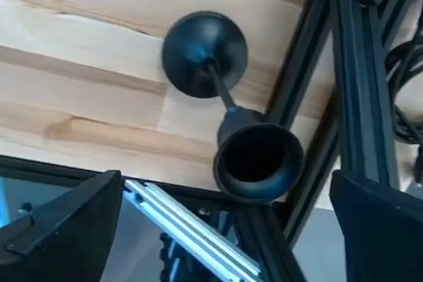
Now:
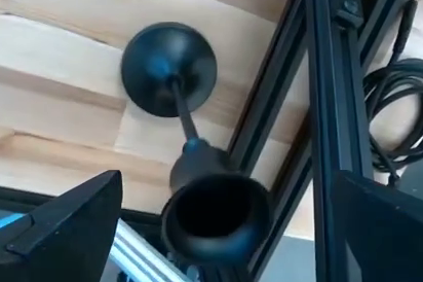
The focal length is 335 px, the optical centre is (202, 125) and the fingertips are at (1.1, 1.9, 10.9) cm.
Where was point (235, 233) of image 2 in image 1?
[272, 176]
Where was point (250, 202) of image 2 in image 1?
[283, 148]
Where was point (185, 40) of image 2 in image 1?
[217, 26]
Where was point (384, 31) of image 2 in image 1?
[406, 7]
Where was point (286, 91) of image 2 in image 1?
[313, 69]
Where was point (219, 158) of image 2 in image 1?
[255, 117]
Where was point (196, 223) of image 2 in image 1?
[240, 170]
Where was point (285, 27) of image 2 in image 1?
[311, 8]
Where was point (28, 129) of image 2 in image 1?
[83, 114]
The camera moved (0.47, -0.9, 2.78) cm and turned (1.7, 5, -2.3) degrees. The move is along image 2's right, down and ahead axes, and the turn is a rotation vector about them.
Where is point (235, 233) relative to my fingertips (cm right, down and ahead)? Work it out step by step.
Match in image 1: (272, 176)
Lens distortion: small
Corrected for the turn = (272, 176) rotated by (-1.7, -5, 2.3) degrees = (240, 188)
Shift in y = 188 - 233 = -45 px
Pixels from centre = 188 - 125 = 63 px
Depth = (focal length * move down - pixels from centre * move ahead) / shift = (335 * (-0.9) - 63 * 2.78) / (-45) = (-301.5 - 175.14) / (-45) = -476.64 / (-45) = 10.6 cm
Right of the camera = (x - centre x) * depth / focal length = (235 - 202) * 10.6 / 335 = 1.0 cm
Down from the camera = (y - centre y) * depth / focal length = (233 - 125) * 10.6 / 335 = 3.4 cm
From the fingertips = (right, down, depth) - fingertips = (1.0, 3.4, 10.6) - (1.1, 1.9, 10.9) = (-0.1, 1.5, -0.3) cm
Between the fingers? maybe
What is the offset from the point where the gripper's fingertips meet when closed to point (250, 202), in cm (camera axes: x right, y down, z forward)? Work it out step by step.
Match in image 1: (283, 148)
Lens distortion: small
Corrected for the turn = (283, 148) rotated by (-1.7, -5, 2.3) degrees = (252, 160)
Shift in y = 160 - 202 = -42 px
Pixels from centre = 160 - 125 = 35 px
Depth = (focal length * move down - pixels from centre * move ahead) / shift = (335 * (-0.9) - 35 * 2.78) / (-42) = (-301.5 - 97.3) / (-42) = -398.8 / (-42) = 9.5 cm
Right of the camera = (x - centre x) * depth / focal length = (250 - 202) * 9.5 / 335 = 1.4 cm
Down from the camera = (y - centre y) * depth / focal length = (202 - 125) * 9.5 / 335 = 2.2 cm
From the fingertips = (right, down, depth) - fingertips = (1.4, 2.2, 9.5) - (1.1, 1.9, 10.9) = (0.3, 0.3, -1.4) cm
Between the fingers? yes
